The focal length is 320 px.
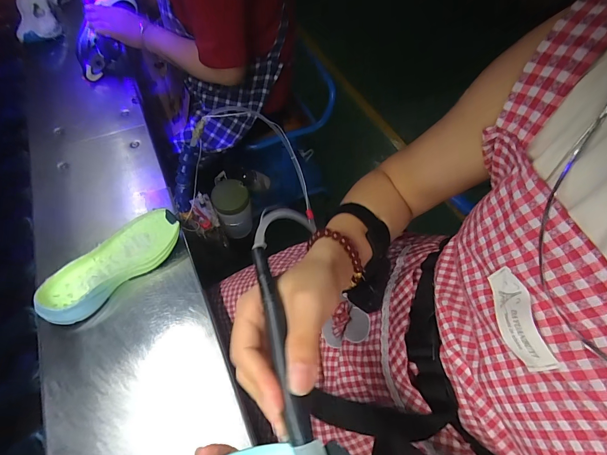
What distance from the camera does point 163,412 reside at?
432mm

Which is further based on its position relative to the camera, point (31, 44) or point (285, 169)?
point (285, 169)

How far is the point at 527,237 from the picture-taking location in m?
0.206

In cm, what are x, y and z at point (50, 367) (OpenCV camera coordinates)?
(-35.7, 19.7, 45.0)

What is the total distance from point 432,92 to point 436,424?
1608 millimetres

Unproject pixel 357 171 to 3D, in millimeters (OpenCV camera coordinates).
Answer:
(268, -282, 1615)

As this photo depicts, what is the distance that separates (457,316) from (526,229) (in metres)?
0.118

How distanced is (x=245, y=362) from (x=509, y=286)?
182mm

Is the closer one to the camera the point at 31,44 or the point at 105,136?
the point at 105,136

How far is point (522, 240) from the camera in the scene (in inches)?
8.24

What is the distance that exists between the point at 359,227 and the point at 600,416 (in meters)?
0.195

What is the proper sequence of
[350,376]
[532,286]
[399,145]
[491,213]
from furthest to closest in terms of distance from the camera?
1. [399,145]
2. [350,376]
3. [491,213]
4. [532,286]

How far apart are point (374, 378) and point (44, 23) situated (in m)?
1.243

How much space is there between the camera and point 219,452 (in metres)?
0.202

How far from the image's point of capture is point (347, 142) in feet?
5.008

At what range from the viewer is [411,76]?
4.693 ft

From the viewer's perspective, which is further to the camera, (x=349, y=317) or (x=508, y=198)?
(x=349, y=317)

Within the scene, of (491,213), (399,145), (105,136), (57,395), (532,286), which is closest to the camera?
(532,286)

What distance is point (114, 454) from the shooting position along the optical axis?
40.4 cm

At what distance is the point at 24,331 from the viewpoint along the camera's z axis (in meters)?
0.541

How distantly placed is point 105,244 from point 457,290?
0.524 m

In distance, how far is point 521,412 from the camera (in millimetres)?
218

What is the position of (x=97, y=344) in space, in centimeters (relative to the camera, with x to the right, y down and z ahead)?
(-30.4, 17.2, 47.2)
